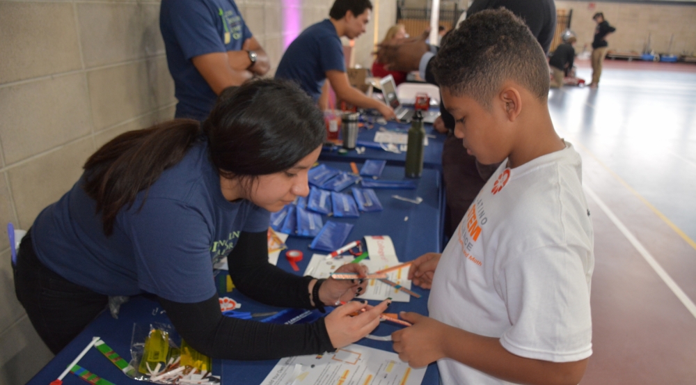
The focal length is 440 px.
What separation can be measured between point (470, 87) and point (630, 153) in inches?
238

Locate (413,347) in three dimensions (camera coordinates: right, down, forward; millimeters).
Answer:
(149, 350, 1006)

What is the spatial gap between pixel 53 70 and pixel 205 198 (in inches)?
42.8

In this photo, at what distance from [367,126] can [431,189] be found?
3.93 feet

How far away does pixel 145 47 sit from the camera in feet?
7.25

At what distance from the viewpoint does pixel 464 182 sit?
2037 millimetres

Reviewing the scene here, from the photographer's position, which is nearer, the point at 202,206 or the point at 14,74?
the point at 202,206

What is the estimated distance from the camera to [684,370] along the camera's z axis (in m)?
2.22

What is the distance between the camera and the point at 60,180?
1.74m

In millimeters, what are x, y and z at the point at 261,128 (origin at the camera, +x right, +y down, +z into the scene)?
(-187, -138, 958)

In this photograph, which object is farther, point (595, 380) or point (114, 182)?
point (595, 380)

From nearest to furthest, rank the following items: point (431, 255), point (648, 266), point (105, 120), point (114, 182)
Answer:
1. point (114, 182)
2. point (431, 255)
3. point (105, 120)
4. point (648, 266)

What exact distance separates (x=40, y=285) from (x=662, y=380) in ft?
8.62

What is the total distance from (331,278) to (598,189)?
14.6 ft

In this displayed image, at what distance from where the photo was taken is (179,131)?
105 centimetres

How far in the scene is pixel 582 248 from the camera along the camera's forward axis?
2.58 ft

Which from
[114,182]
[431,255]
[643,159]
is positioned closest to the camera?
[114,182]

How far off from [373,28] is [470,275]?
28.3ft

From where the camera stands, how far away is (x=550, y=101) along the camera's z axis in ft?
30.4

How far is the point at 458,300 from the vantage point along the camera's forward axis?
3.43ft

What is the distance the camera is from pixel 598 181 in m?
4.98

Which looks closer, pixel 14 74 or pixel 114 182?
pixel 114 182

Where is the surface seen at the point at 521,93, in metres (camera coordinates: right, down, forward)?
(0.38, -0.22, 0.98)
